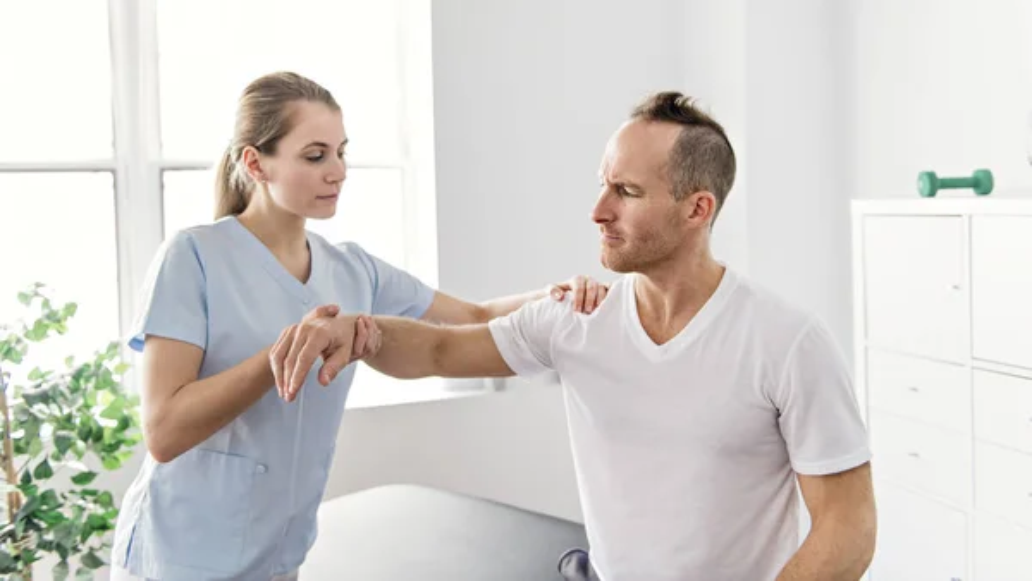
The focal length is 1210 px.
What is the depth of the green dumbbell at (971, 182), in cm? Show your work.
Edge pixels: (917, 184), (994, 182)
Physical span: about 18.2 cm
Span in the image = sqrt((994 - 917)^2 + (184 - 182)^2) = 77 px
Distance from the camera = focal length * physical span / span in the image = 1210 * 18.2 / 77 = 286.0 cm
